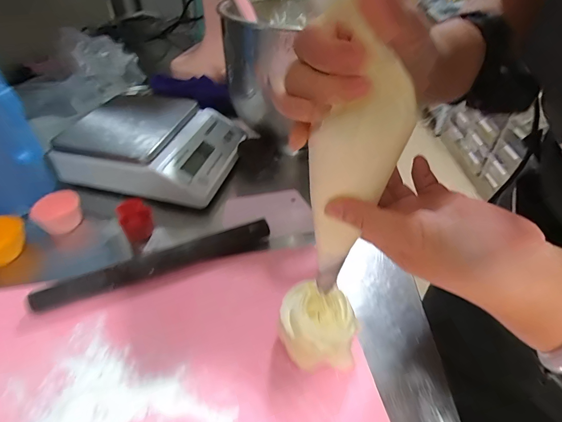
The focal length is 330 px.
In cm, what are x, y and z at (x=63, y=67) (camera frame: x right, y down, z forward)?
(-55.1, -36.3, 84.3)

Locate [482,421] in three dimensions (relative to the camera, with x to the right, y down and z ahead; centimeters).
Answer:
(26.1, 27.2, 43.1)

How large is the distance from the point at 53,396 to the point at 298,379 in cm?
21.7

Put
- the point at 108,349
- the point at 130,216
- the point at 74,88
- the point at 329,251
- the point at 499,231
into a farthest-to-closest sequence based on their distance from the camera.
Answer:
the point at 74,88 → the point at 130,216 → the point at 108,349 → the point at 329,251 → the point at 499,231

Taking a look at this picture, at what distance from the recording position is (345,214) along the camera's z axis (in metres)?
0.217

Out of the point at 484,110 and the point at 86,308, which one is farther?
the point at 86,308

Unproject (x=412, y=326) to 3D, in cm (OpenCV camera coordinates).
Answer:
(13.6, 12.0, 34.7)

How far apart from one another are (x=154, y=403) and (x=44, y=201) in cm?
30.7

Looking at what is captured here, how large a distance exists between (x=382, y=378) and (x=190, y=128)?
435mm

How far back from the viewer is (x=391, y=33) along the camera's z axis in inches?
7.53

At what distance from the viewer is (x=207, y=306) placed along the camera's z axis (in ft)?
1.166

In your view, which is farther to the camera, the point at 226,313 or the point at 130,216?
the point at 130,216

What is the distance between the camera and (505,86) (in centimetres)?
26.4

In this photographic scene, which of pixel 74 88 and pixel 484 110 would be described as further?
pixel 74 88

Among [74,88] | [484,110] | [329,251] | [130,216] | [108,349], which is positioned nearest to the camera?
[329,251]

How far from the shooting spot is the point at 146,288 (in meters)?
0.375

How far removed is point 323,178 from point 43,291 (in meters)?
0.328

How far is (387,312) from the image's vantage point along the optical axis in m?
0.358

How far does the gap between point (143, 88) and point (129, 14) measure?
0.869 m

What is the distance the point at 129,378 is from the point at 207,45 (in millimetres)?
728

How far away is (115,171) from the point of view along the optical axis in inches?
18.66

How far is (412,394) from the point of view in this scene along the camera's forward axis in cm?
30.6

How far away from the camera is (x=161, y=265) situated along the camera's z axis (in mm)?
384
